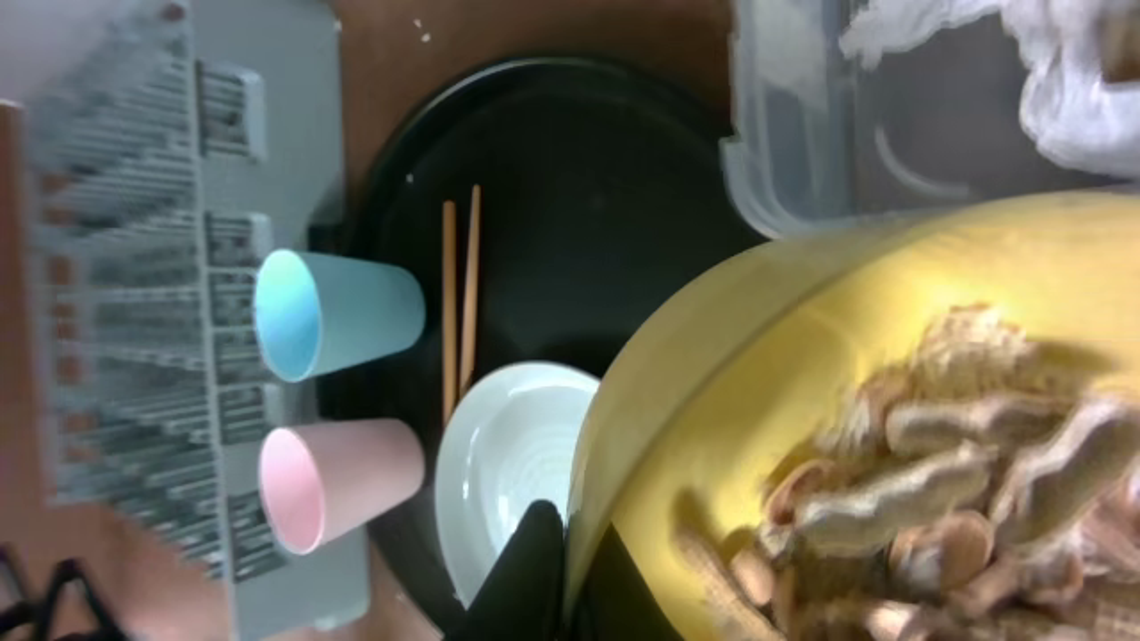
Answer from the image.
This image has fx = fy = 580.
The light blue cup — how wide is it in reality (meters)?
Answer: 0.07 meters
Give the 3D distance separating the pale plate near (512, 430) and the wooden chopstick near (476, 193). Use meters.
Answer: 0.14 meters
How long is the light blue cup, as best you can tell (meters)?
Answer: 0.10 meters
